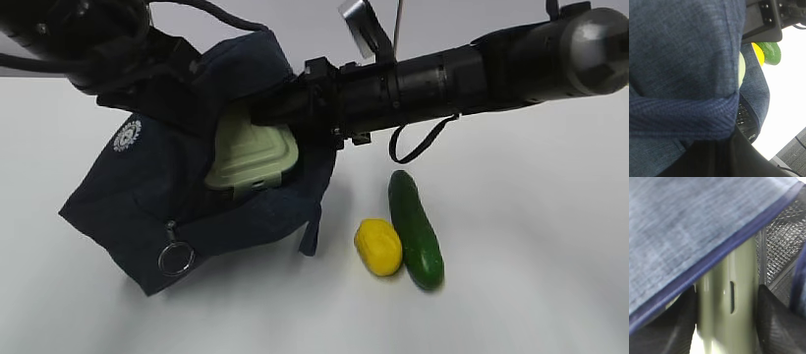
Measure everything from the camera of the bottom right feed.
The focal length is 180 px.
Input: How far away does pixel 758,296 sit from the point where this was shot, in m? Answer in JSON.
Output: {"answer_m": 0.103}
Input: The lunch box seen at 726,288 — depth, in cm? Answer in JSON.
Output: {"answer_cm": 9.4}
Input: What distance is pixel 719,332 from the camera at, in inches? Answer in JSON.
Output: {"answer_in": 3.9}
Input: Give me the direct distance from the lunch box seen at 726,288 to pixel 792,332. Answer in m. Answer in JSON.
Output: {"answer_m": 0.038}
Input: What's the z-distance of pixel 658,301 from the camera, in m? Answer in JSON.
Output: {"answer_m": 0.076}
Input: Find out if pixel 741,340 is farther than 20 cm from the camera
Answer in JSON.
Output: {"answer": false}
